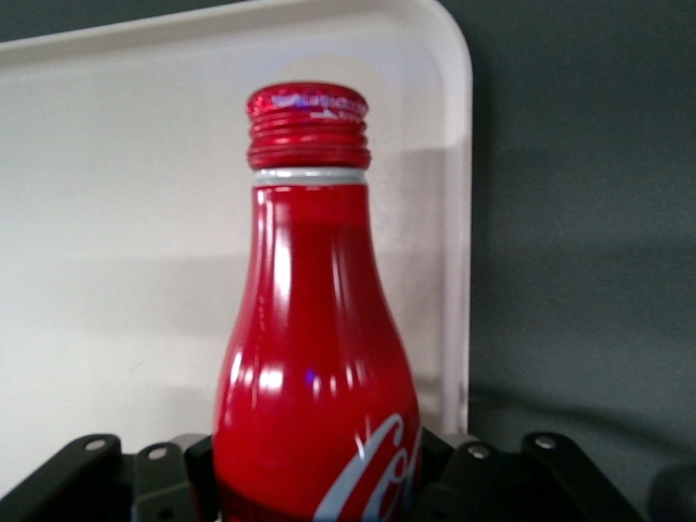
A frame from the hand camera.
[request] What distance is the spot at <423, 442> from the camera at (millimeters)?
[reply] 117 millimeters
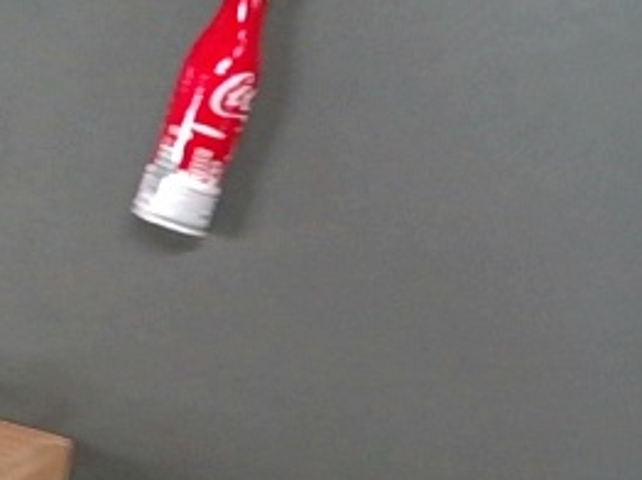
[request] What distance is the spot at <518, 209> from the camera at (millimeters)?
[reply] 684 millimeters
